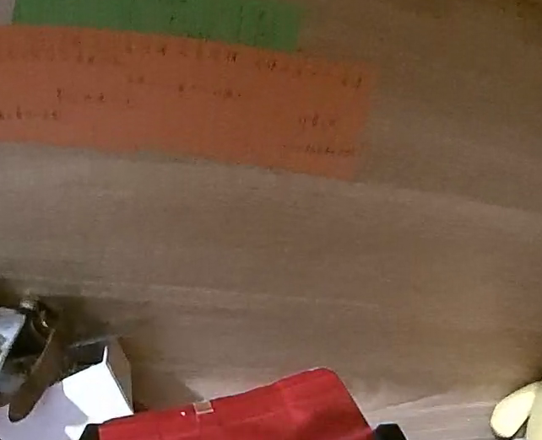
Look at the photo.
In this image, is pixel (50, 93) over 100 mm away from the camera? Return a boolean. True
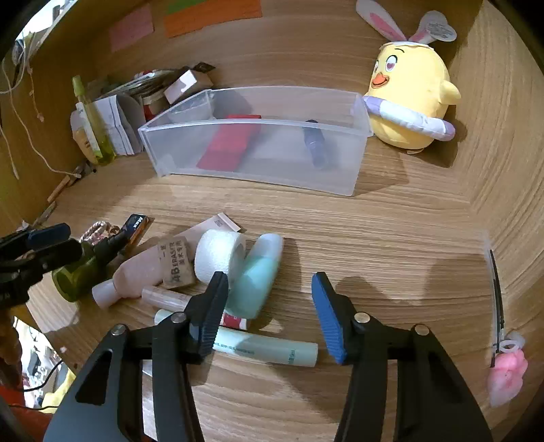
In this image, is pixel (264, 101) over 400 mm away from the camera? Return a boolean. False
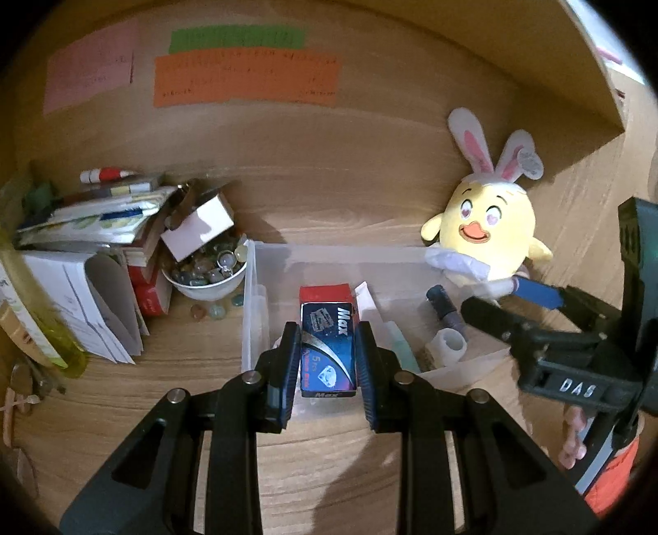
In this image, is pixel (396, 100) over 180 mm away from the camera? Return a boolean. True
